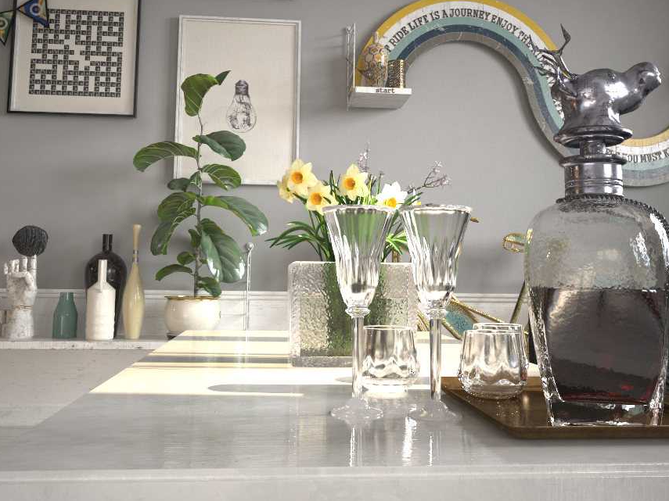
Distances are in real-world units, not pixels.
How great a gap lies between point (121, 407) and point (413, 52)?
112 inches

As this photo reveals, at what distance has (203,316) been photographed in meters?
2.93

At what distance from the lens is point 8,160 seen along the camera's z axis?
3147 mm

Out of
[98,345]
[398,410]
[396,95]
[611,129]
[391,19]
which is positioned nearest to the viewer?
[611,129]

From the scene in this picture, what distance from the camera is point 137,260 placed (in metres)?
2.97

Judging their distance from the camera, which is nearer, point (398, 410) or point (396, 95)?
point (398, 410)

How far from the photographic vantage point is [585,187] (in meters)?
0.72

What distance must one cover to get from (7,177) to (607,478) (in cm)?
314

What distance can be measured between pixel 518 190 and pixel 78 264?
2.10 m

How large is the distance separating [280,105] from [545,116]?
51.1 inches

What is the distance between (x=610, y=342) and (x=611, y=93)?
260 millimetres

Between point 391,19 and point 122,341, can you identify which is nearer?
point 122,341

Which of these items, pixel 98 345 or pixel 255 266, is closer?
pixel 98 345

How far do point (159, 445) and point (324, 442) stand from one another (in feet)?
0.47

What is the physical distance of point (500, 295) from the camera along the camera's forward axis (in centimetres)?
331

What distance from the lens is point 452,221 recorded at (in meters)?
0.74

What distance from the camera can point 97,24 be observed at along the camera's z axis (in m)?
3.19

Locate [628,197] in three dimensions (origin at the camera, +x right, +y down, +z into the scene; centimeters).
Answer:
(146, -26, 342)

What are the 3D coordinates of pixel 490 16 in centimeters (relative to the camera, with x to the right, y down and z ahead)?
(77, -115, 336)

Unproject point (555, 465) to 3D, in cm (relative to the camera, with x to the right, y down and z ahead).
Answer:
(18, 17, 57)

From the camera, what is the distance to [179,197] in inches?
122

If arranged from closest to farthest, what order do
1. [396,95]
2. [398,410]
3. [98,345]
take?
[398,410] → [98,345] → [396,95]

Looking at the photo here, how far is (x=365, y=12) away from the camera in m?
3.33
